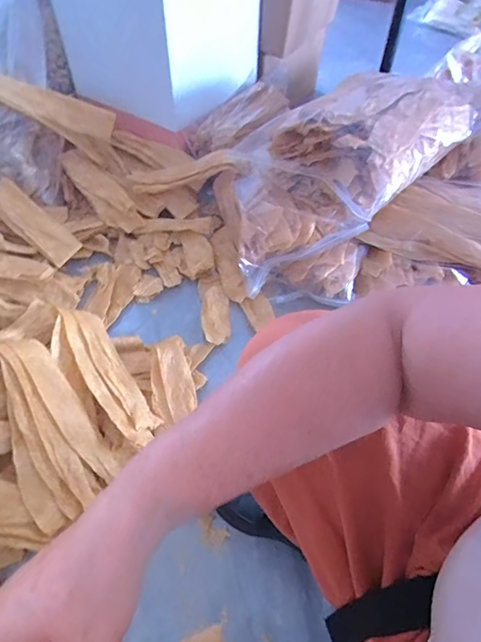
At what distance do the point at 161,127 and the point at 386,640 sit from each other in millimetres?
1224

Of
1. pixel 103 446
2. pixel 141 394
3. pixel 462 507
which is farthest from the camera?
pixel 141 394

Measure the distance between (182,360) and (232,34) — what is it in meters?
1.254

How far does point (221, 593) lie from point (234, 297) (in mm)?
612

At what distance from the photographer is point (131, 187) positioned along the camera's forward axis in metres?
1.143

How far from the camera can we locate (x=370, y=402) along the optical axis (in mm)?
257

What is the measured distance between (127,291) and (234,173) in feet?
1.369

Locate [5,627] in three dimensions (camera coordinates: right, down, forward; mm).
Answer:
(-109, 142, 190)

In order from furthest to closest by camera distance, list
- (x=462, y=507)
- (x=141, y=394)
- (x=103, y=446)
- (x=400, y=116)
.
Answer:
1. (x=400, y=116)
2. (x=141, y=394)
3. (x=103, y=446)
4. (x=462, y=507)

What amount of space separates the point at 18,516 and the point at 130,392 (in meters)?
0.271

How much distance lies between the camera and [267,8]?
124.3 centimetres

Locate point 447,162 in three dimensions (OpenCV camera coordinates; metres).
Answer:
(0.524, -0.400, 1.050)

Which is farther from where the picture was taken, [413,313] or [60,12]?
[60,12]

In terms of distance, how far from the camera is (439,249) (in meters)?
0.965

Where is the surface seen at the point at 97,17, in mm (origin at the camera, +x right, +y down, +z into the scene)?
(-378, -803, 1118)

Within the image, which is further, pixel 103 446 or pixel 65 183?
pixel 65 183

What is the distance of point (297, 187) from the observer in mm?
983

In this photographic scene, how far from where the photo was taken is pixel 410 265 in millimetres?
966

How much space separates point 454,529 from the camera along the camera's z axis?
0.330 metres

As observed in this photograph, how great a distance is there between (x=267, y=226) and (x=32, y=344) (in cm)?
54.8

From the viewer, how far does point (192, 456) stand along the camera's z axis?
231 millimetres

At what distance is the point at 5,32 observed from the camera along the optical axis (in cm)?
113.2

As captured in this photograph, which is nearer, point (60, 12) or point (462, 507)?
point (462, 507)
